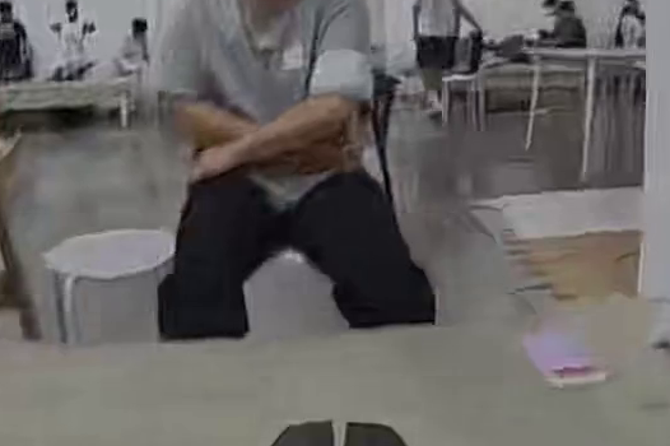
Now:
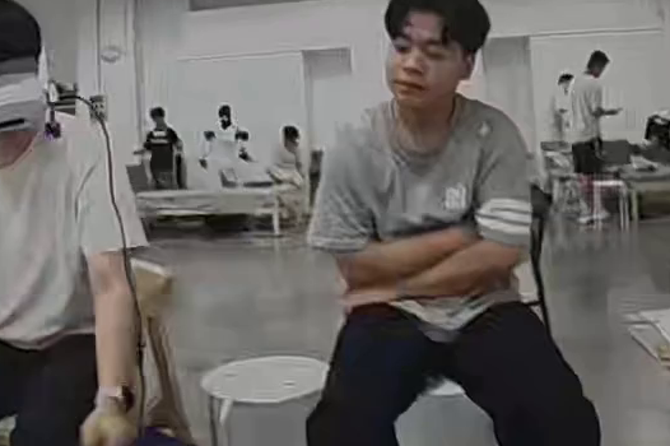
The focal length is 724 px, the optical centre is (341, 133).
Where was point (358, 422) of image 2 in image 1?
[202, 288]
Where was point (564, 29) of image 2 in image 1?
out of view
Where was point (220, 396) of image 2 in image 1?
[65, 272]
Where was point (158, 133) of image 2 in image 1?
[5, 26]
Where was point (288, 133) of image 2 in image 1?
[137, 25]
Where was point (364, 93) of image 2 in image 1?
out of view
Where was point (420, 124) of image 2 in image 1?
out of view
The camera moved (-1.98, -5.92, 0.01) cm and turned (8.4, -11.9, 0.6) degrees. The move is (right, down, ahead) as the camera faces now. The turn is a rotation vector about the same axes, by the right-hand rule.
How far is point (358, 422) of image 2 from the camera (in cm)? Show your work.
Same point in image 1: (202, 288)
Lens distortion: too large to triangulate
Depth by eye ≈ 126.2 cm
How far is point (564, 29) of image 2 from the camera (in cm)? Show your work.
Same point in image 1: out of view, so can't triangulate
Depth by eye ≈ 857.0 cm
